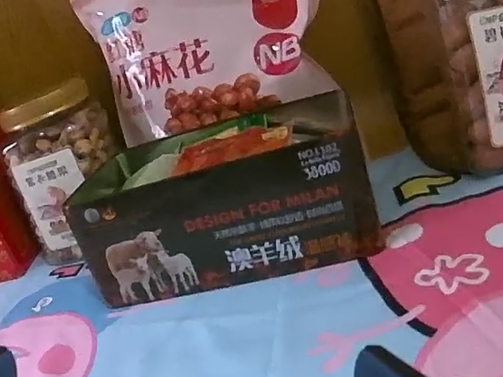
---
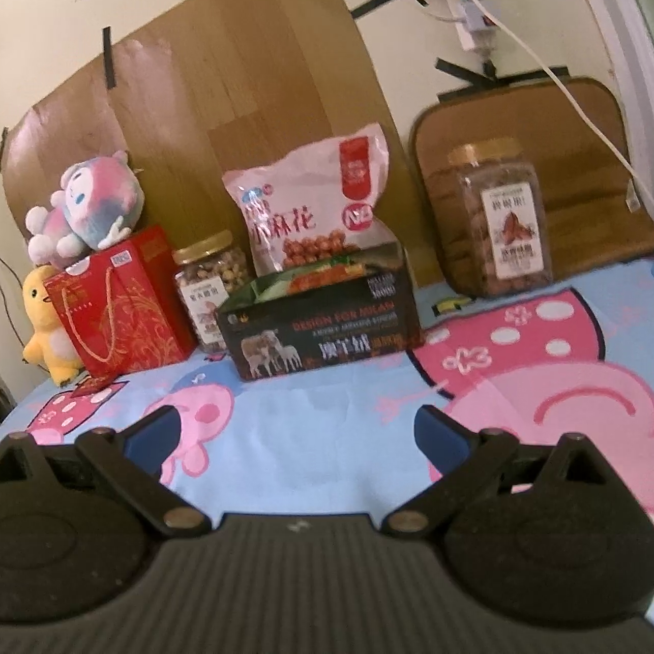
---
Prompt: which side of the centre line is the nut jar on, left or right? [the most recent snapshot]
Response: left

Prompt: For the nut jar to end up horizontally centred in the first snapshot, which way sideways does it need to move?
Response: left

